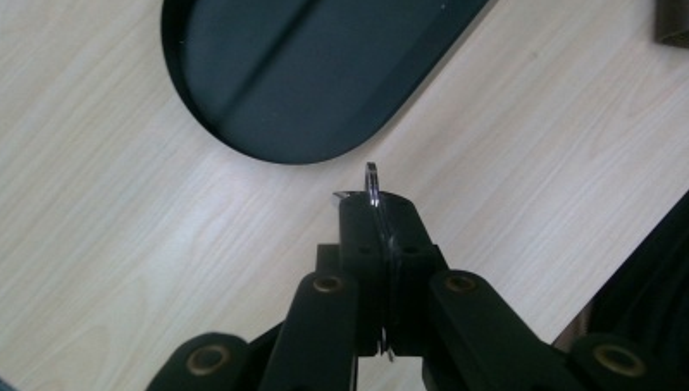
Which is farther away in this picture, the surface at (95,243) or the surface at (414,233)? Answer: The surface at (95,243).
How far apart are the surface at (192,231) and the surface at (145,11) in real space, point to point? Measure in centimetres. Answer: 14.7 cm.
Judging from the image, how far is the surface at (100,173) from the surface at (95,243)? Measure in centimetres. Answer: 4.8 cm.
